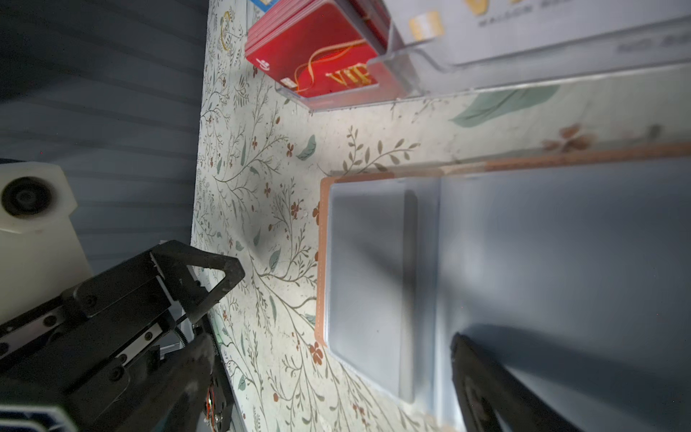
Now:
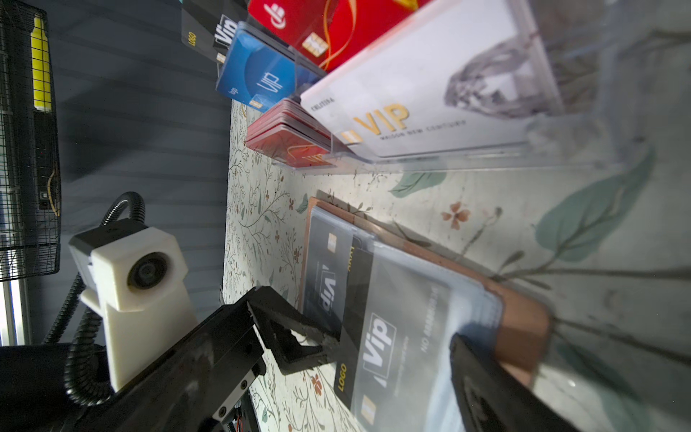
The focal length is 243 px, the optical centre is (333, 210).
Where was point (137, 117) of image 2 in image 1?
[81, 34]
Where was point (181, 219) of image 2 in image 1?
[140, 170]
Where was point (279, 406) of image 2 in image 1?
[262, 375]
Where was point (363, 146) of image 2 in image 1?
[438, 45]
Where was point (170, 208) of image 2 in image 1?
[126, 155]
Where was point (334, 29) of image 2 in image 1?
out of view
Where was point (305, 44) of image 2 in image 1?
out of view
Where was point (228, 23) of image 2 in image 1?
out of view
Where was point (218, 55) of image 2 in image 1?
out of view
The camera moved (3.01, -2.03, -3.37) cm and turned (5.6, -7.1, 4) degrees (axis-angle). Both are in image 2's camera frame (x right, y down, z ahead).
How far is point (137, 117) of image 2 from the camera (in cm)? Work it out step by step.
In image 1: (81, 34)
Lens distortion: small, but non-square pixels can throw off triangulation
Depth by eye ≈ 52.0 cm
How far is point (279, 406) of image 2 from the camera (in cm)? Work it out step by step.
In image 1: (262, 375)
Lens distortion: small, but non-square pixels can throw off triangulation
Depth by eye ≈ 27.5 cm
